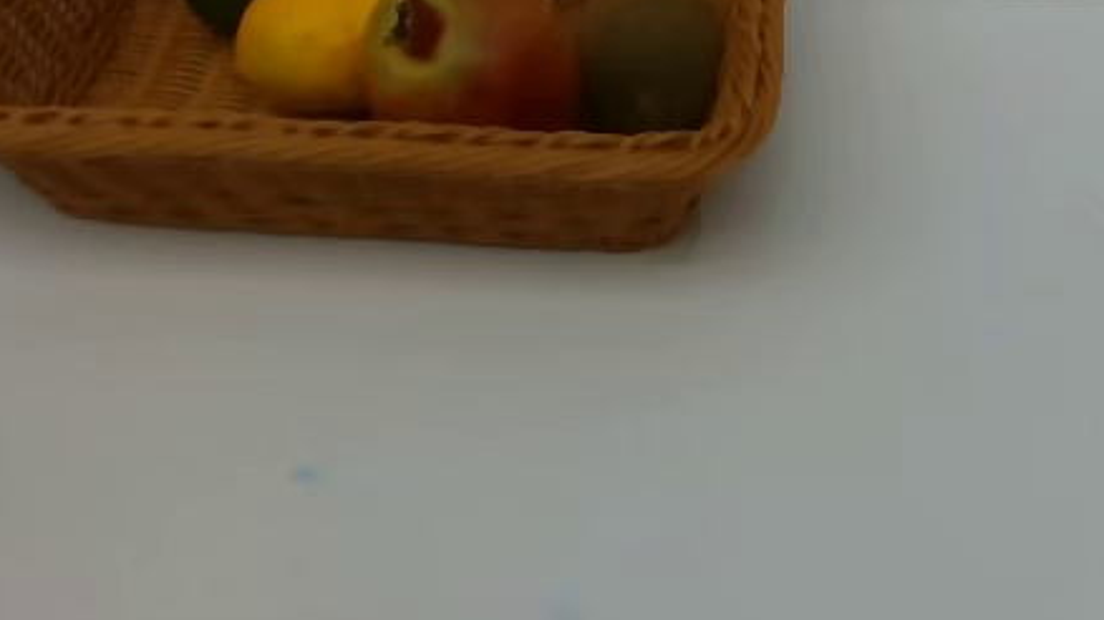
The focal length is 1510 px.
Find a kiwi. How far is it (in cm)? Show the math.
Pixel: (649, 28)
Opposite edges: (580, 49), (722, 49)
Apparent size = 722 − 580 = 142 px
Real size ≈ 5.2 cm
Depth = focal length × real size / apparent size = 1510 × 5.2 / 142 = 55.3 cm
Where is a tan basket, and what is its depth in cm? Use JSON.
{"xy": [76, 71], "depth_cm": 60.5}
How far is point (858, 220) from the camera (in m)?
0.574
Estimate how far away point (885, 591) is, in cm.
45.8
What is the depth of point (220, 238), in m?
0.558
